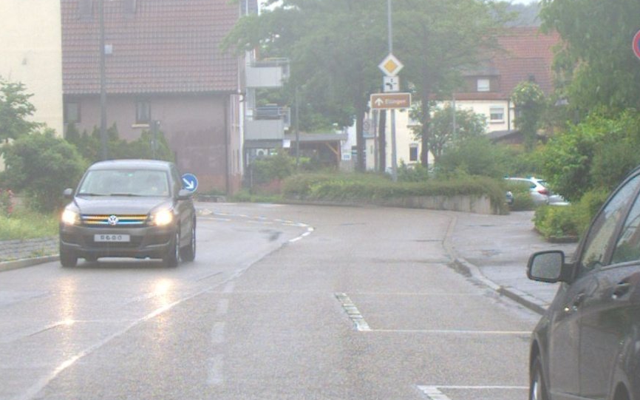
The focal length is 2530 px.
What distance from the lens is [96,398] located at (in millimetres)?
16041

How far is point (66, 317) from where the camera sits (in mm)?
24553

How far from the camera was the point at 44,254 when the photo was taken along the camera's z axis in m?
37.9

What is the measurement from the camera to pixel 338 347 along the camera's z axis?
2093 cm

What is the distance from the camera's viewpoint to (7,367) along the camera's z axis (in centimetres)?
1853

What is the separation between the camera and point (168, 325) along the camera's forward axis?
23646 mm

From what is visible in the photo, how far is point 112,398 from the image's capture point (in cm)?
1616

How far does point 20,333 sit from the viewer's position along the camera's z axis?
2211 cm

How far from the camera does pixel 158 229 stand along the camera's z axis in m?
37.9
